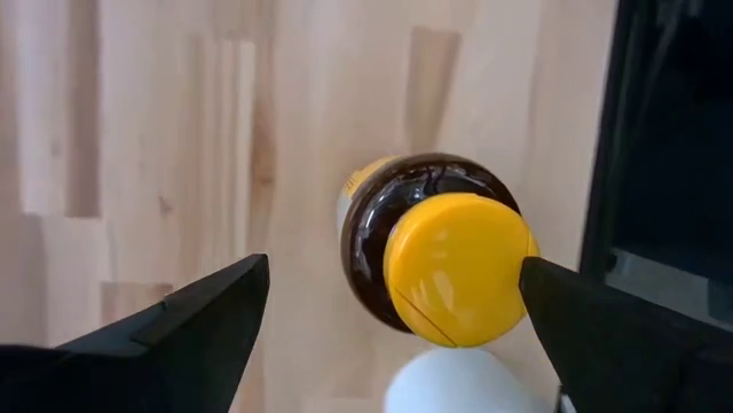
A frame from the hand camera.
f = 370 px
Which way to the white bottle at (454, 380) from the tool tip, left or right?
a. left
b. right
b. right
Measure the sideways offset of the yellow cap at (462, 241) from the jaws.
0.6 inches right.
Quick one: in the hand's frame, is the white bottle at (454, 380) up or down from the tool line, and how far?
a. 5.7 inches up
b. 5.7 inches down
b. 5.7 inches down
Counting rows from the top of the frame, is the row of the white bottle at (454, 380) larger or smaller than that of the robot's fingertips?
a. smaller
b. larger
b. larger
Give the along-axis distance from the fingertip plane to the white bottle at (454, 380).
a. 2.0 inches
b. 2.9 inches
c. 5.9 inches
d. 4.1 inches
d. 4.1 inches
